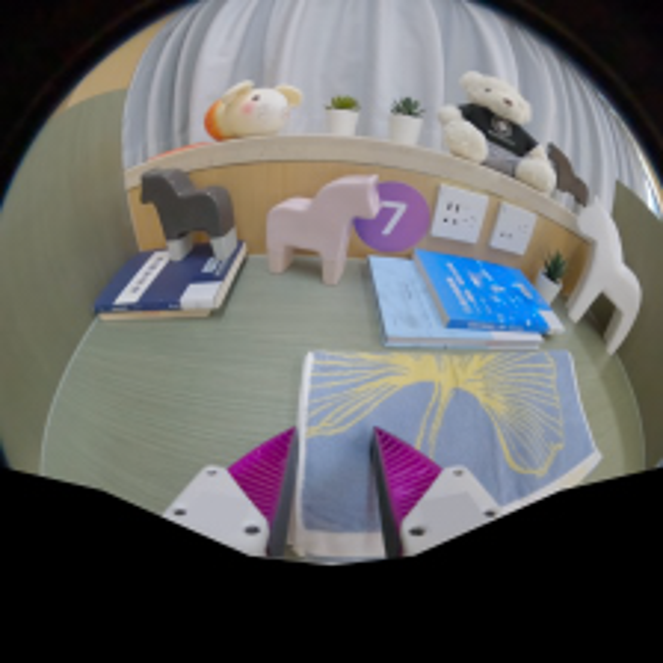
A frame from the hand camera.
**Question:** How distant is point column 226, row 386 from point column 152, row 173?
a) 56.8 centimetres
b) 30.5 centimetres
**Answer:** b

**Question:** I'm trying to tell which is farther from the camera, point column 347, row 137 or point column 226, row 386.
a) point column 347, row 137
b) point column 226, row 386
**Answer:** a

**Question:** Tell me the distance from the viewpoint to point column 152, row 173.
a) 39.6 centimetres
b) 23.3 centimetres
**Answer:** b

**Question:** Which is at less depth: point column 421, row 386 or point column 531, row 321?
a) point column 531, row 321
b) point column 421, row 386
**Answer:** b

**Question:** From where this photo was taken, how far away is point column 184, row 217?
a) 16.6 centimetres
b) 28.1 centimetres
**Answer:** b

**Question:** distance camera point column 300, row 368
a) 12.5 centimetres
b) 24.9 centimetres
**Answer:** b

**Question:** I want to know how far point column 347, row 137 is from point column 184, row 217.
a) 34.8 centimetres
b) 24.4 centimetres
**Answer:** b

